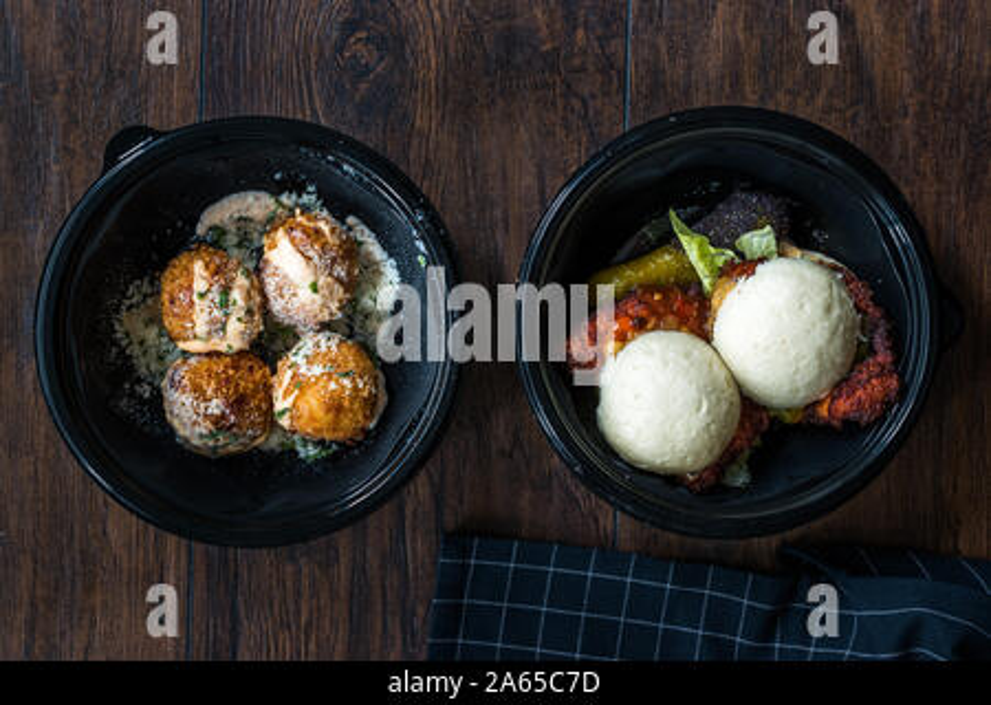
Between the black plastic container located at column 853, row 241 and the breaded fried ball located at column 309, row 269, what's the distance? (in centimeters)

23.7

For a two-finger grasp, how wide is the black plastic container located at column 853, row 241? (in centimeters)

18.1

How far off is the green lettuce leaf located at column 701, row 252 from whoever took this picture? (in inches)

24.5

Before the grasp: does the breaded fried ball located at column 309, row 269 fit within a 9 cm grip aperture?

yep

